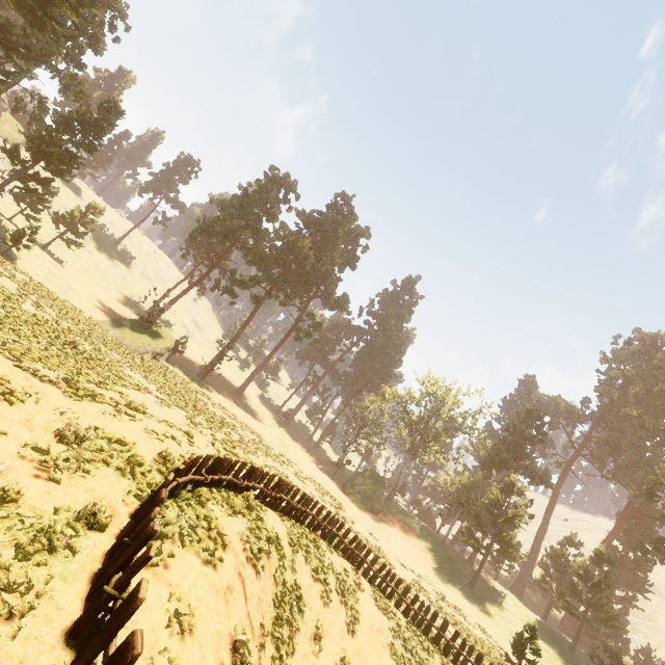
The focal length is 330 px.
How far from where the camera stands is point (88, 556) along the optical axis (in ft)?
17.9

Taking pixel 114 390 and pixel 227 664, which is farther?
pixel 114 390

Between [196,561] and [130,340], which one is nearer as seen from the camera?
[196,561]

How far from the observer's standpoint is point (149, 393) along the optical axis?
1956 centimetres

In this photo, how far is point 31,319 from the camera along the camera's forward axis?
56.1ft

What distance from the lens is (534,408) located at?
1924 inches

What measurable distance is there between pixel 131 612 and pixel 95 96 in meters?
86.0

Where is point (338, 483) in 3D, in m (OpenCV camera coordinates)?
(0.85, 22.38, 49.22)

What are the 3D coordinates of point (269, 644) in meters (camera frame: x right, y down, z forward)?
(-1.71, 8.51, 9.06)

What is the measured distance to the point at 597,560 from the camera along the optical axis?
1492 inches

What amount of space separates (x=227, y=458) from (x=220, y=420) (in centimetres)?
2185

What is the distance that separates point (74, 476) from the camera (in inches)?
272

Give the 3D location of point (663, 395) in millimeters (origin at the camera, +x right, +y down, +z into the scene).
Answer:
(50574, 9607, 50812)

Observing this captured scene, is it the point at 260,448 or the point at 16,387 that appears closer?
the point at 16,387

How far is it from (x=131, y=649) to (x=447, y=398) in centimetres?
4979

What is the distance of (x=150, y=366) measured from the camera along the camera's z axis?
96.1ft

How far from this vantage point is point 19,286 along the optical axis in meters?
20.9

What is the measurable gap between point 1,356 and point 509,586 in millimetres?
75273

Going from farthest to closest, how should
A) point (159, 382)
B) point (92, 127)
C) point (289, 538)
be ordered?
point (92, 127)
point (159, 382)
point (289, 538)

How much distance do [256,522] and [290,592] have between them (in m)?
3.13

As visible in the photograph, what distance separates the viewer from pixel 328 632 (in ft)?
41.6

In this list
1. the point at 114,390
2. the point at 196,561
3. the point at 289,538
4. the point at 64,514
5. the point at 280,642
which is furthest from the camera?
the point at 114,390

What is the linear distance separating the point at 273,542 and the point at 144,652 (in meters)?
7.15
